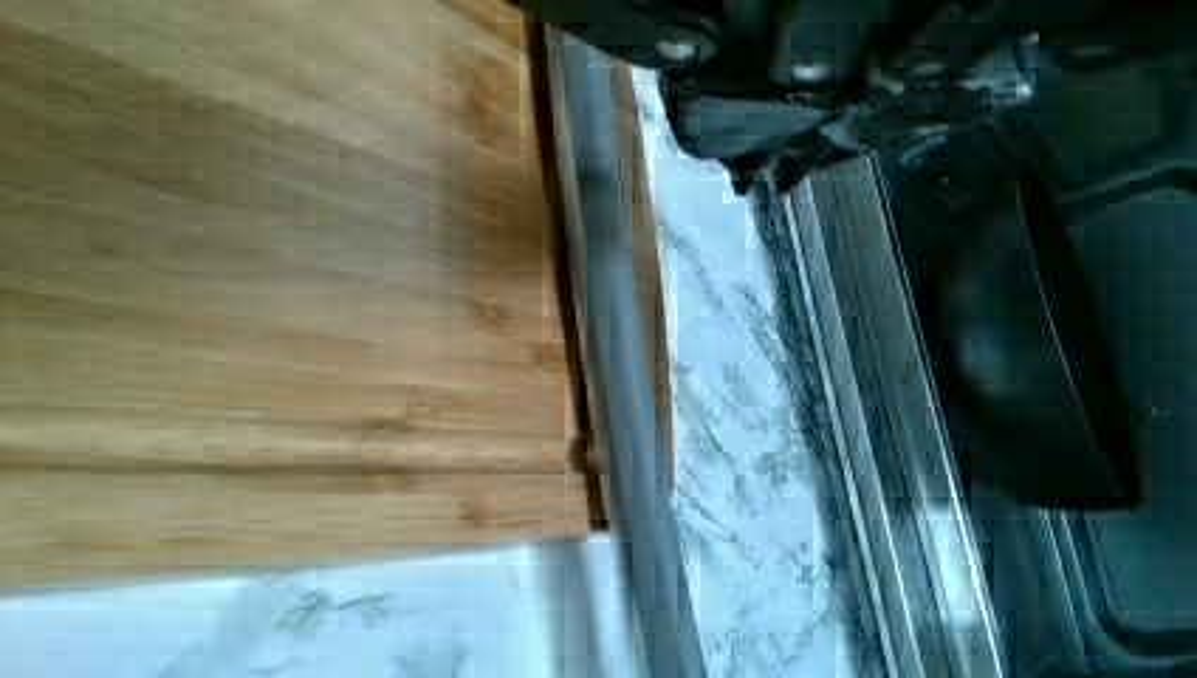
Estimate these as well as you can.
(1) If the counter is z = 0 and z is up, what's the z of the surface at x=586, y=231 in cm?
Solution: 3.1 cm
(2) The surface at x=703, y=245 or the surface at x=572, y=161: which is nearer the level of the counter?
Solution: the surface at x=703, y=245
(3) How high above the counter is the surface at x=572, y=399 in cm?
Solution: 2.0 cm
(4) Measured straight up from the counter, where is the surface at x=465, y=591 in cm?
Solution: 0.0 cm
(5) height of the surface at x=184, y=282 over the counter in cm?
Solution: 1.8 cm
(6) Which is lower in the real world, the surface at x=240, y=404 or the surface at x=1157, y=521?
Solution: the surface at x=240, y=404
